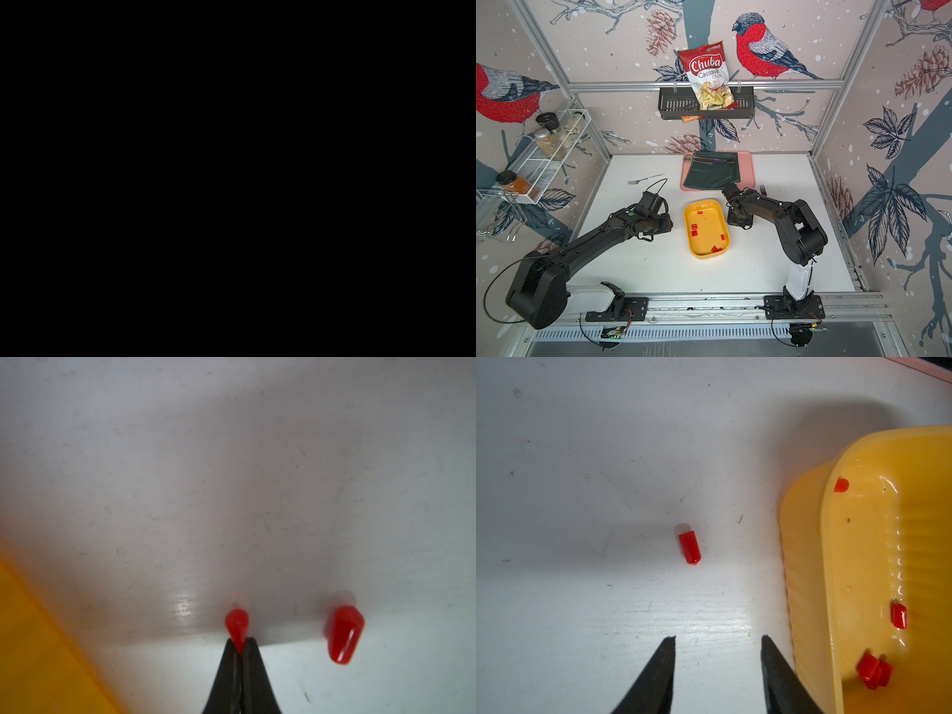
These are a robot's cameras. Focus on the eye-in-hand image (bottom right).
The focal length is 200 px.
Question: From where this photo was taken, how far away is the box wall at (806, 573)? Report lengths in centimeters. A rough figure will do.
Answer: That's 14 cm.

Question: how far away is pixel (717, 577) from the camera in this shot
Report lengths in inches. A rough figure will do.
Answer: The camera is 7 in from pixel (717, 577).

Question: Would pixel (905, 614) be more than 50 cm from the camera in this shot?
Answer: No.

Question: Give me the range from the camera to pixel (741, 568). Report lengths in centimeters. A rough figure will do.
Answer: Pixel (741, 568) sits about 17 cm away.

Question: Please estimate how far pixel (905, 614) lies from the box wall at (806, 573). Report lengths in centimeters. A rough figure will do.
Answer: approx 16 cm

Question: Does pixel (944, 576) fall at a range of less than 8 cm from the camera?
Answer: No.

